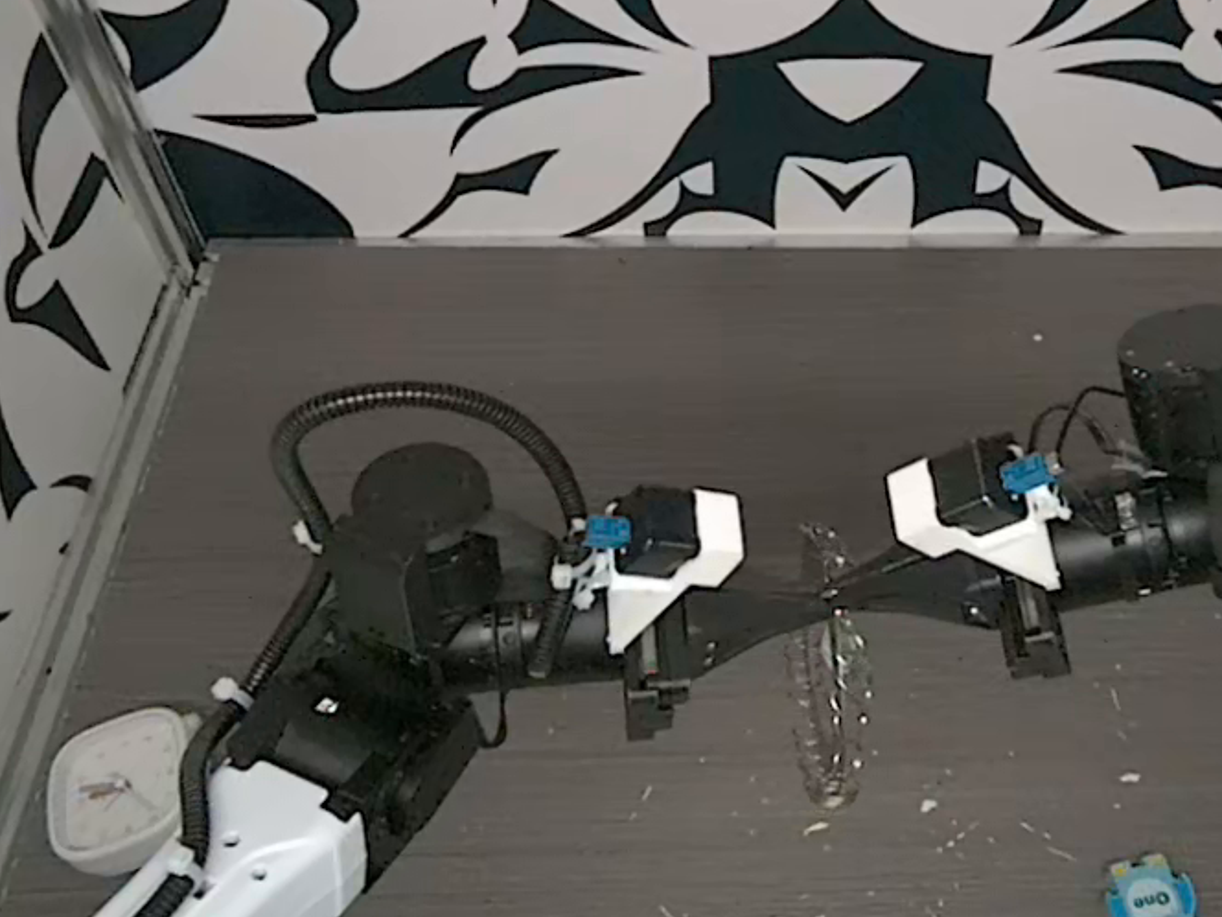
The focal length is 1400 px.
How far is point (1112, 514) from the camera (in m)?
0.606
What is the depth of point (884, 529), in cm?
56.3
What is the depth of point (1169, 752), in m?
0.937
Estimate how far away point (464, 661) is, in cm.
62.1
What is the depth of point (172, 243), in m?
1.236
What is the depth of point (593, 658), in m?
0.628
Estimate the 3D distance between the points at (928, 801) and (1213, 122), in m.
0.633
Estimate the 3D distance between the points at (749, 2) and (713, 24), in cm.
3.6
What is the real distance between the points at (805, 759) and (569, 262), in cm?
51.0
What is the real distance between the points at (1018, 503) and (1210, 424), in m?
0.088
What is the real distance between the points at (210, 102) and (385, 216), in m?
0.176
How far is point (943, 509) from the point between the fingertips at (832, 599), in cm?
12.5
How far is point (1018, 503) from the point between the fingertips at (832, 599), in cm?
13.5
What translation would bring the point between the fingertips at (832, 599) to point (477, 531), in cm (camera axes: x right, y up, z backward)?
-14.9, 4.0, 8.1
